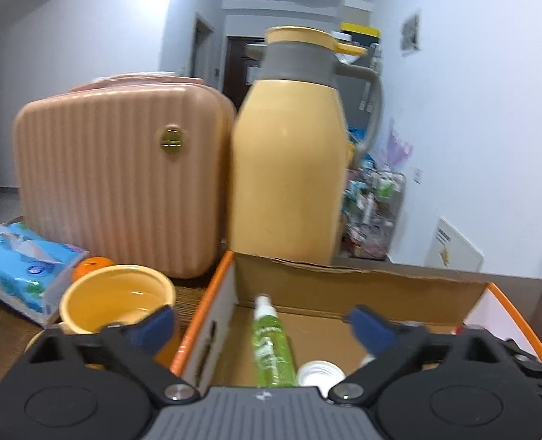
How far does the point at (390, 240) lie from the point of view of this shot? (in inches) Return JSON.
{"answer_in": 76.6}

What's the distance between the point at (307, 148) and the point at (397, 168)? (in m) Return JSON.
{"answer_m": 1.911}

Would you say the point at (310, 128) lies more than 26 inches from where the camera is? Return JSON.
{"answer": false}

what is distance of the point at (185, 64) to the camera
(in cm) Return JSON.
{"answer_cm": 271.4}

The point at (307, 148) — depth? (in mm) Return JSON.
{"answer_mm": 283}

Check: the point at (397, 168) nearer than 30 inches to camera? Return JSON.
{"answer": false}

